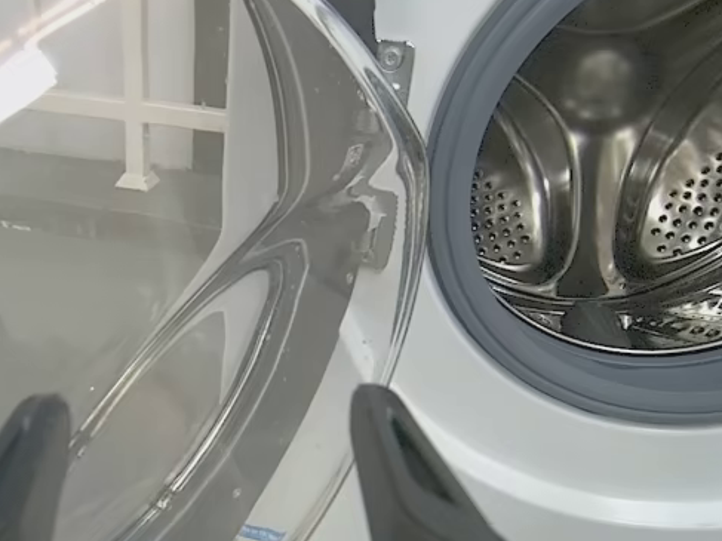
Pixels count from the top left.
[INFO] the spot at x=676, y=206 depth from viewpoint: 72.0 centimeters.
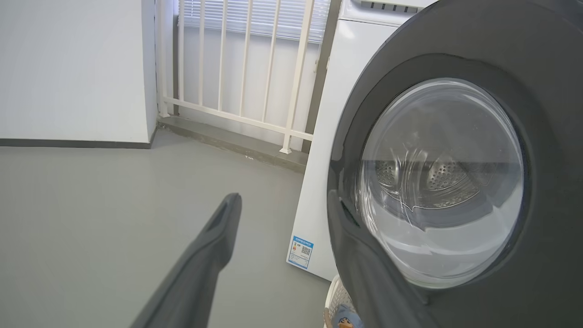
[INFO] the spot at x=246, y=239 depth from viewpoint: 77.1 centimeters.
